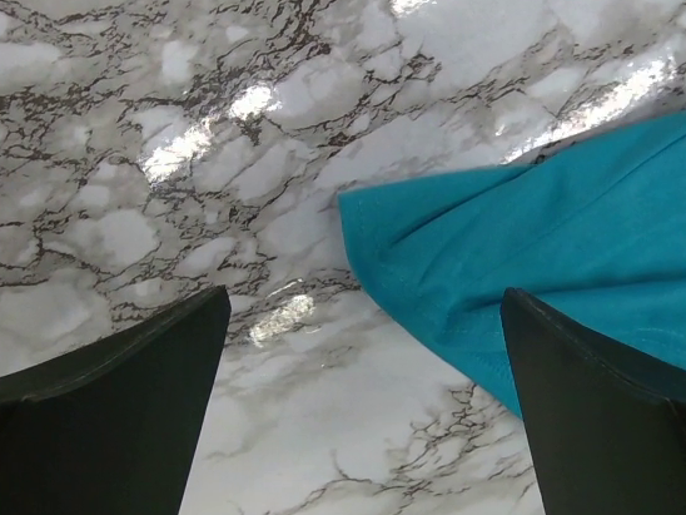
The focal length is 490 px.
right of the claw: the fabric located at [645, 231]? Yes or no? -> yes
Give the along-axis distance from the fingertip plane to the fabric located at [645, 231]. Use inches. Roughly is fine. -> 2 in
